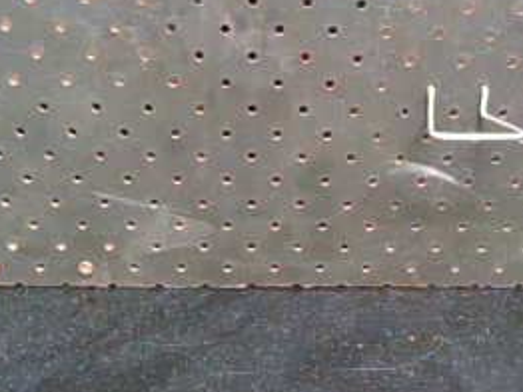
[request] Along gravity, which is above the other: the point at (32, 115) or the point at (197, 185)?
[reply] point at (32, 115)
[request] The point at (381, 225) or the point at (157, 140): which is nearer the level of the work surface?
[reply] point at (381, 225)
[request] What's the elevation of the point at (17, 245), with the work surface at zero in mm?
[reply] 25
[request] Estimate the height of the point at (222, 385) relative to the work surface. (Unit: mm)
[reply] 0
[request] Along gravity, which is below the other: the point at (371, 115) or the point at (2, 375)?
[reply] point at (2, 375)
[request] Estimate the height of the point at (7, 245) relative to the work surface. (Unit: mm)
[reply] 24
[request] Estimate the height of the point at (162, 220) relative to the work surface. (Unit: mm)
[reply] 40
